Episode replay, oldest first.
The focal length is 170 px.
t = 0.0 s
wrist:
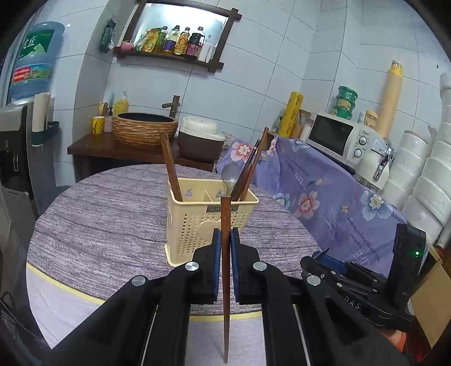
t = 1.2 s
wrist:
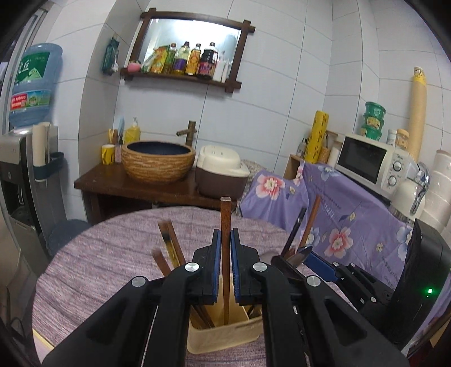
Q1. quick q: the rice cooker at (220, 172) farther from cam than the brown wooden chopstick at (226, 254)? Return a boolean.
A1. true

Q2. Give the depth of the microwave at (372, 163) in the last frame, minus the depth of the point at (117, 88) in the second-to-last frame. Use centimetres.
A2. -23.2cm

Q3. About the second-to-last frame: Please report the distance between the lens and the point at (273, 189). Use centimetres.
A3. 103.3cm

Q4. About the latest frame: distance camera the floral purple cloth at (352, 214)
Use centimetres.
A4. 62.9cm

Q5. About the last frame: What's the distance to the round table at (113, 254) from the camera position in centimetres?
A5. 33.2cm

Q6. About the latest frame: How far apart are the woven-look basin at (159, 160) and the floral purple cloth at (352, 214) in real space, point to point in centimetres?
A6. 87.7cm

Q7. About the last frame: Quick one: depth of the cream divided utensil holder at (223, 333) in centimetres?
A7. 14.1cm

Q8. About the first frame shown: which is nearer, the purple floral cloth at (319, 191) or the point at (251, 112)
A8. the purple floral cloth at (319, 191)

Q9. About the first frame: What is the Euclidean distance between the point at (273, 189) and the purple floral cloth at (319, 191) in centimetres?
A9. 31.3cm

